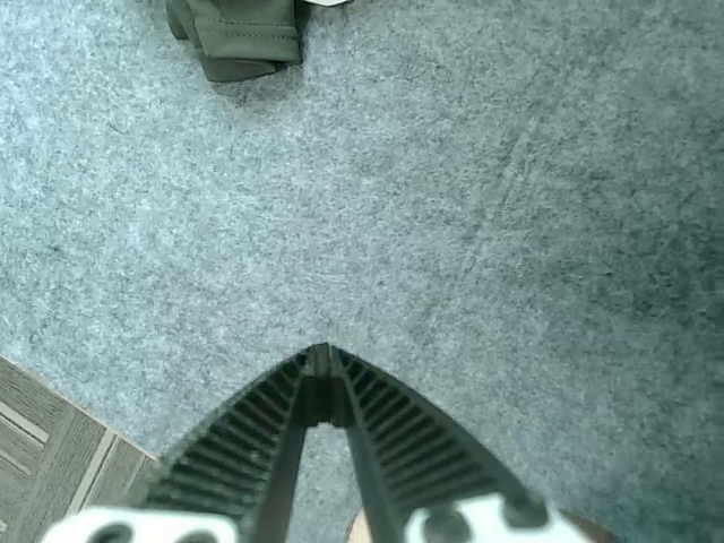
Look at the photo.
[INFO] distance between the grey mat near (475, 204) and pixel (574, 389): 10.2cm
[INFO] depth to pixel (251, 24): 26.2cm
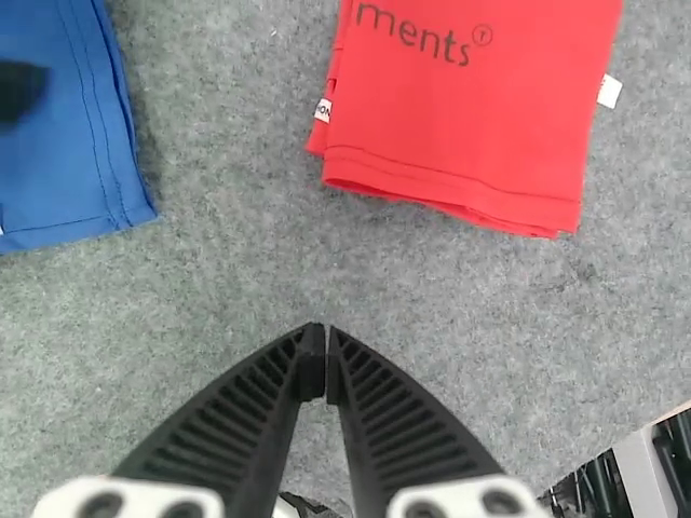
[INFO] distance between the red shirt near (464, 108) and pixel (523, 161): 4.3cm
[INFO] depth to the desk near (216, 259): 26.0cm
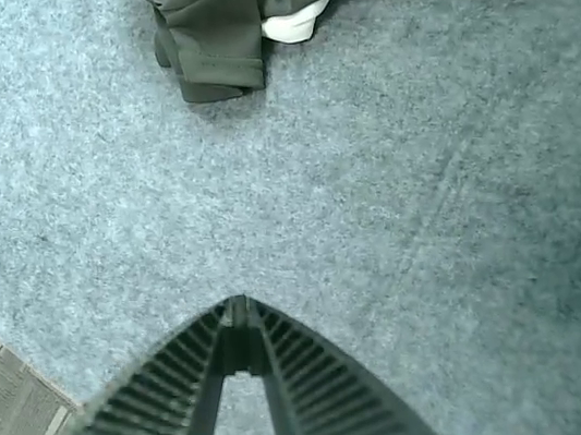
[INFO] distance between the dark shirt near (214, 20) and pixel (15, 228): 20.3cm
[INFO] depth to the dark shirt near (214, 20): 29.8cm
